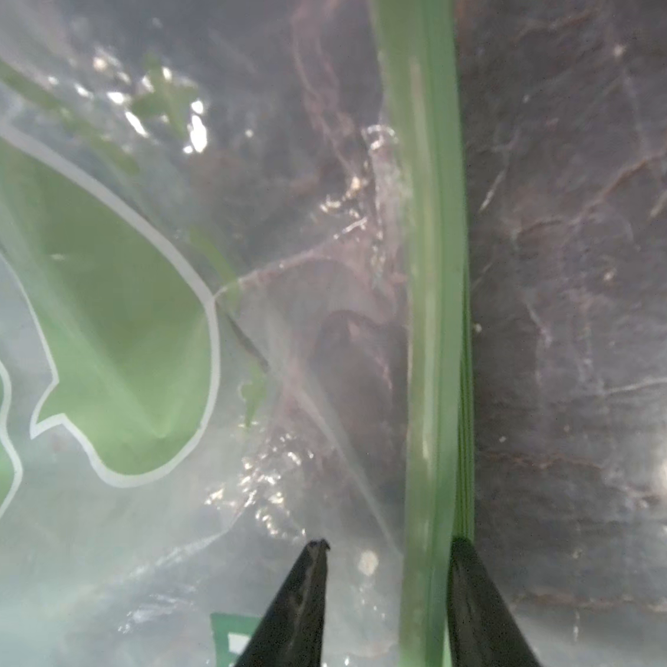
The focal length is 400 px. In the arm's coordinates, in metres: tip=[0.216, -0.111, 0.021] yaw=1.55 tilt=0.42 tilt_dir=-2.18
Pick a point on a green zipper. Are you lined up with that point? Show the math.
Green zipper: at (446, 496)
Spot straight below the gripper: (394, 541)
Gap right in the picture ≈ 0.015 m
Gap up in the picture ≈ 0.019 m
Picture right, in the arm's axes = (cos(yaw), sin(yaw)) = (cos(1.55), sin(1.55)) = (0.021, 1.000)
Picture up, in the arm's axes = (-sin(yaw), cos(yaw)) = (-1.000, 0.021)
Move = gap right × picture right + gap up × picture up = 0.015 × (0.021, 1.000) + 0.019 × (-1.000, 0.021) = (-0.019, 0.015) m
Target = tip + move = (0.216, -0.111) + (-0.019, 0.015) = (0.197, -0.096) m
Length of the move = √((-0.019)² + 0.015²) = 0.024 m
Lined up (within 0.02 m)? 0.024 ≥ 0.02, so no
